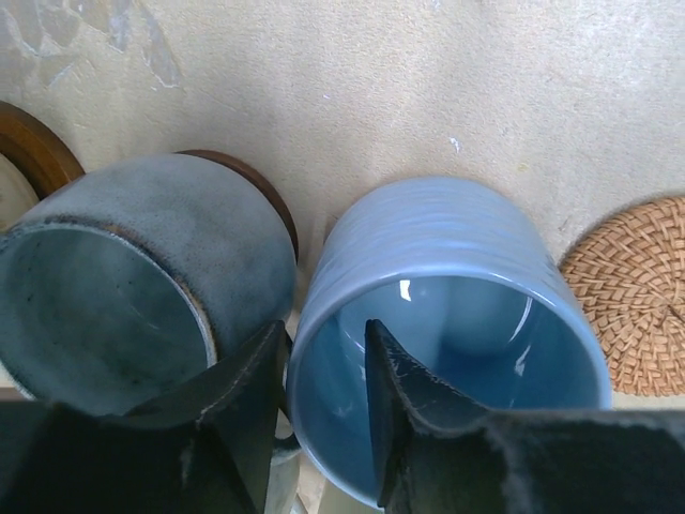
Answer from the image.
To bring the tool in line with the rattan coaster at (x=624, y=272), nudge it right.
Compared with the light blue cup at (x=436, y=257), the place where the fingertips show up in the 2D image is lower.
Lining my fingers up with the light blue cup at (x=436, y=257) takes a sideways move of 3 centimeters right.
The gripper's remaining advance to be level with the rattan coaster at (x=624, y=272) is 4 centimeters.
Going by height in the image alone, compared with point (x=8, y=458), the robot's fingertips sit higher.
